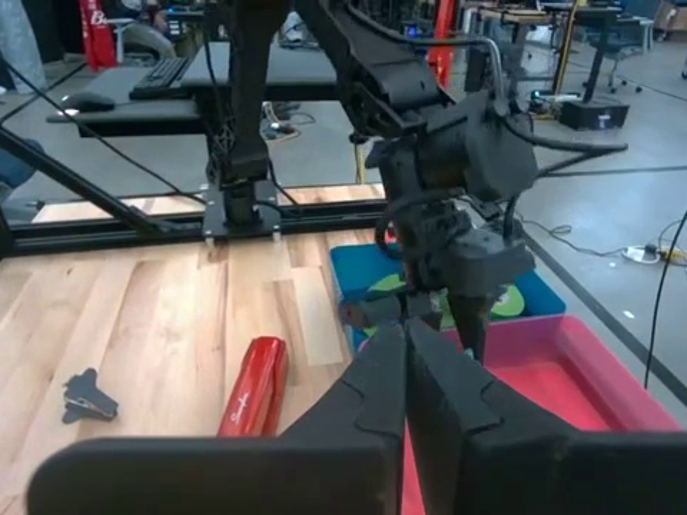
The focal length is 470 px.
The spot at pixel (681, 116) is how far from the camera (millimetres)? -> Approximately 4576 mm
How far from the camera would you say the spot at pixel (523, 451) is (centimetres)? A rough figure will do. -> Approximately 5 cm
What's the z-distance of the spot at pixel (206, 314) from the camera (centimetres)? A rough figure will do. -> Approximately 61 cm
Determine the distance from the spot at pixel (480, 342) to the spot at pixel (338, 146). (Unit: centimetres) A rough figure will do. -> Approximately 339 cm
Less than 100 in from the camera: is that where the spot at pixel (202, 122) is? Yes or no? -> Yes
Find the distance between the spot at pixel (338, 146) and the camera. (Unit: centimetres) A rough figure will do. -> Approximately 366 cm
